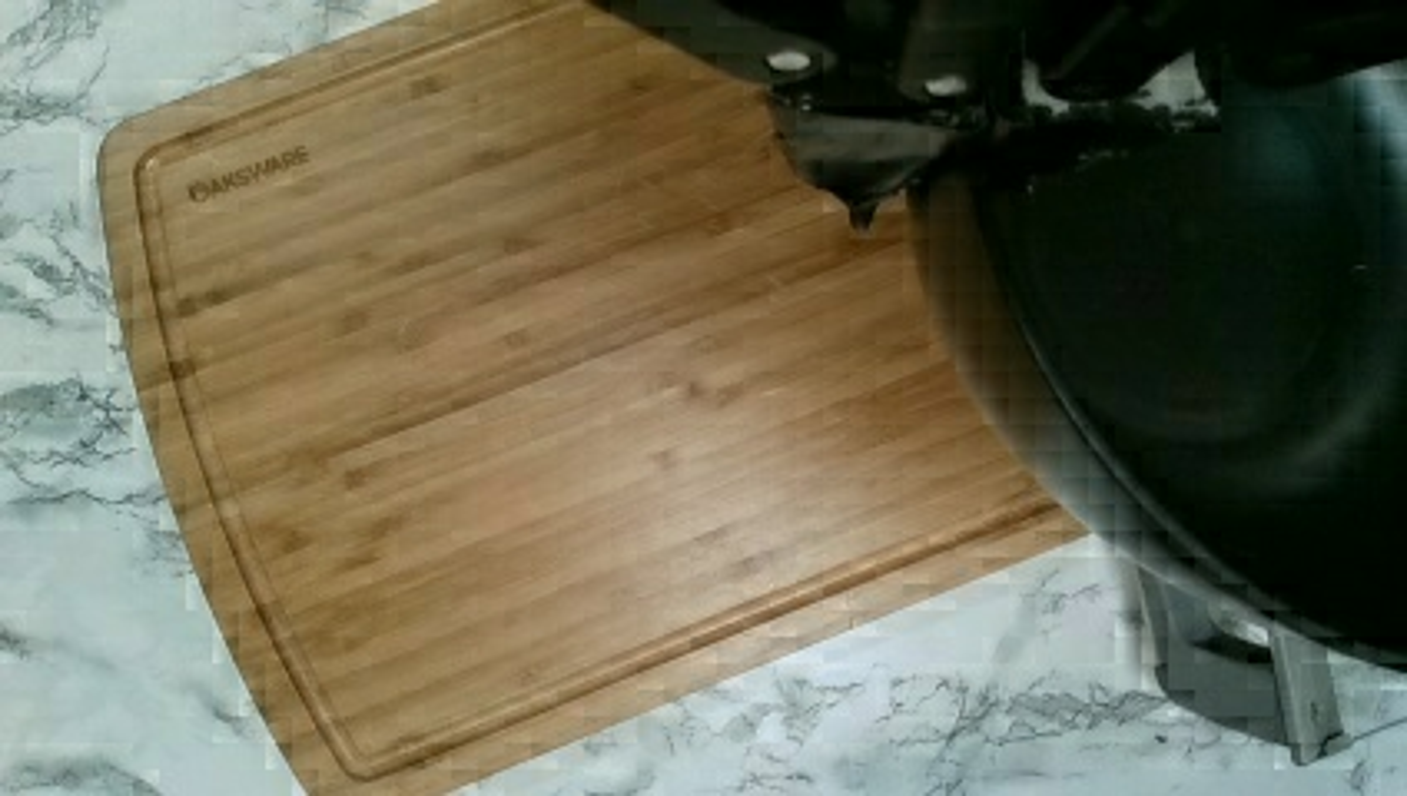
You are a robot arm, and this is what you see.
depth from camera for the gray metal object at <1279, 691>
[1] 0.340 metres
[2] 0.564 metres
[1]
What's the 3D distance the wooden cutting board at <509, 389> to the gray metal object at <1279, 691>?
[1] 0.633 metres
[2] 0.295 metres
[2]
